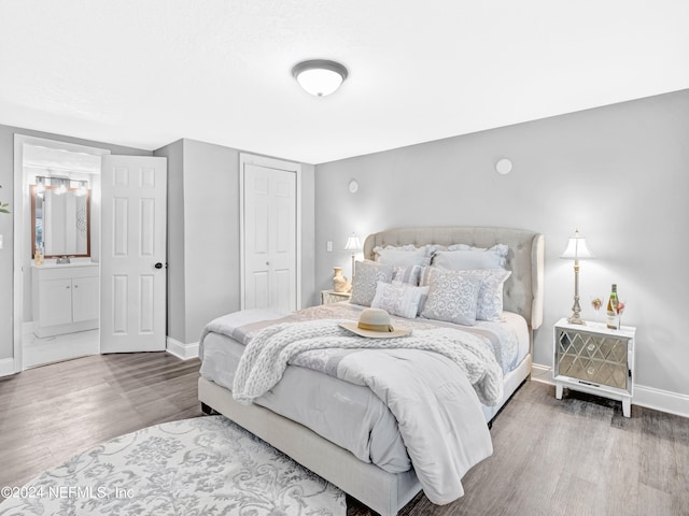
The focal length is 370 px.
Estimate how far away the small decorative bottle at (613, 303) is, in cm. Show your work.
Opposite edges: (613, 283), (612, 329)
Actual size ≈ 34.2 cm
Size in pixels = √((613 - 612)² + (329 - 283)²) = 46 px
Distance = focal length × actual size / size in pixels = 370 × 34.2 / 46 = 275.1 cm
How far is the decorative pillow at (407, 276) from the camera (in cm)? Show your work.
Opposite edges: (392, 275), (420, 275)
Actual size ≈ 26.5 cm
Size in pixels = 420 - 392 = 28 px
Distance = focal length × actual size / size in pixels = 370 × 26.5 / 28 = 350.2 cm
